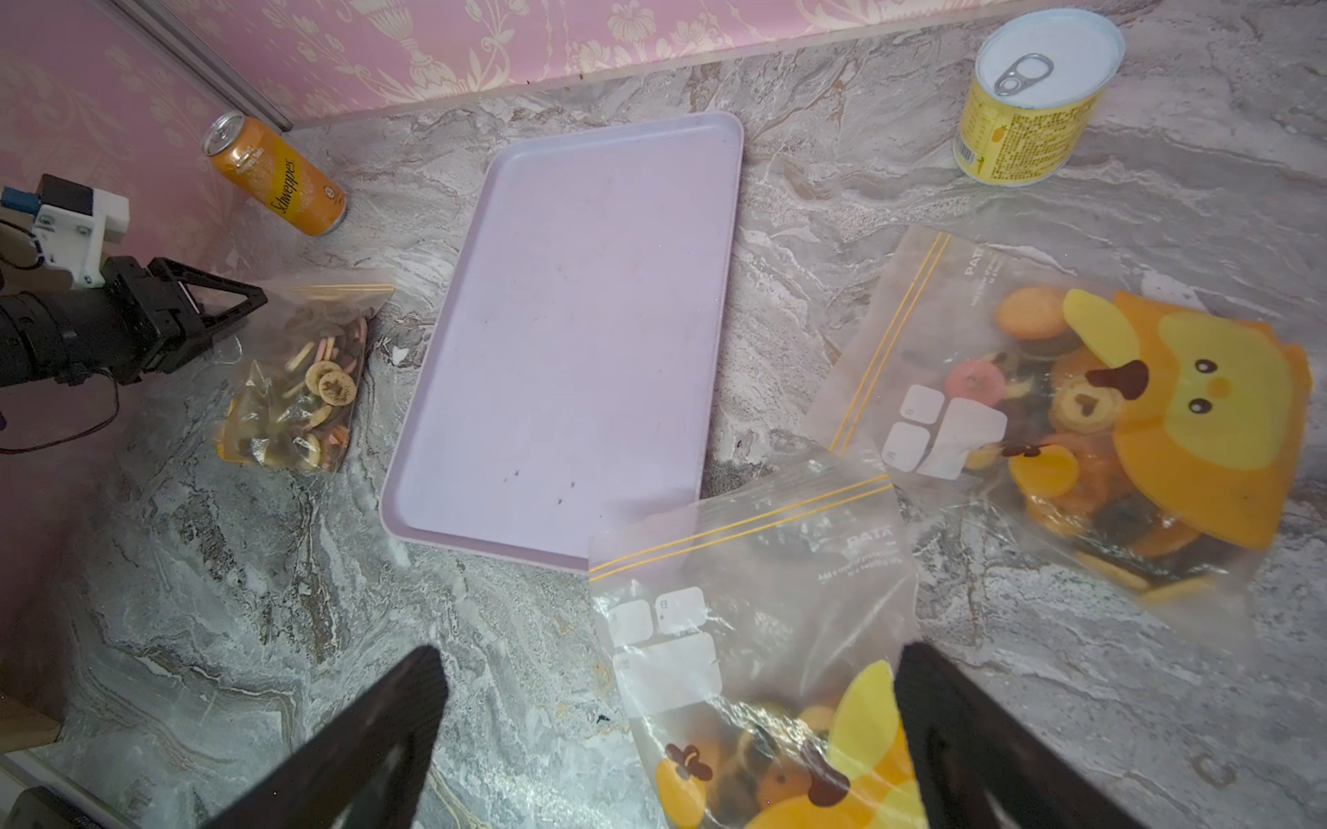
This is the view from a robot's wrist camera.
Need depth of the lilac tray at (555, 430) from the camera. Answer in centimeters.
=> 37.0 cm
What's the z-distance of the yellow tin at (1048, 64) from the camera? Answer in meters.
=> 0.284 m
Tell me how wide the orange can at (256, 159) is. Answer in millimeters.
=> 62 mm
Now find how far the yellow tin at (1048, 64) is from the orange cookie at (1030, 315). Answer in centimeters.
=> 14.5 cm
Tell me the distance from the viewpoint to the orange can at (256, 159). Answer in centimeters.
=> 46.6 cm
